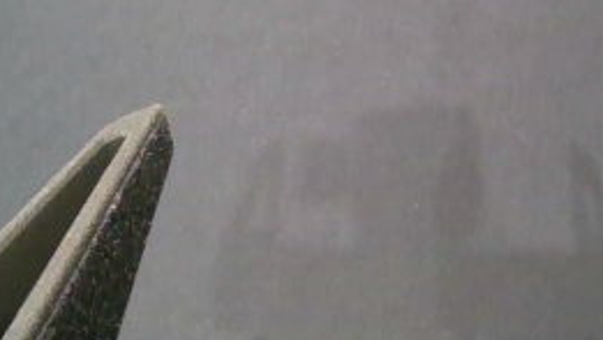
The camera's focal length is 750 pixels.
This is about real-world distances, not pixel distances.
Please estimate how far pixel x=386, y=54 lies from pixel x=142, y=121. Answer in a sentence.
Pixel x=386, y=54 and pixel x=142, y=121 are 0.172 metres apart.

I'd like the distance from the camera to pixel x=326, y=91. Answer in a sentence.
Judging by eye, pixel x=326, y=91 is 0.273 metres from the camera.

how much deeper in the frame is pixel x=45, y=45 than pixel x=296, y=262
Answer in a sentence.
The front-to-back separation from pixel x=296, y=262 back to pixel x=45, y=45 is 0.045 metres.

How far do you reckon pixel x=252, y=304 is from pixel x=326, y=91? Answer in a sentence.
As the crow flies, pixel x=252, y=304 to pixel x=326, y=91 is 0.080 metres.

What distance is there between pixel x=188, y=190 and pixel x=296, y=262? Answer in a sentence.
The segment joining pixel x=188, y=190 and pixel x=296, y=262 has a length of 0.046 metres.

